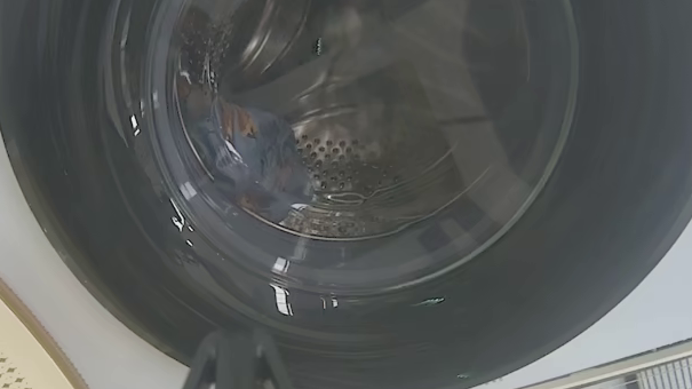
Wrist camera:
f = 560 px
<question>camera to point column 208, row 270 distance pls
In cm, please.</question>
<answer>44.1 cm</answer>
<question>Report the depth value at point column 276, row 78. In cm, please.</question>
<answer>43.6 cm</answer>
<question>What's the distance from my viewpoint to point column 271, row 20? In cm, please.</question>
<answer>41.5 cm</answer>
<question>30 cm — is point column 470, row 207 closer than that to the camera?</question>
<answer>no</answer>
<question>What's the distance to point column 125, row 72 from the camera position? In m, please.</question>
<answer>0.383 m</answer>
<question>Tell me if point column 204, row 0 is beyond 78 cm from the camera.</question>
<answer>no</answer>
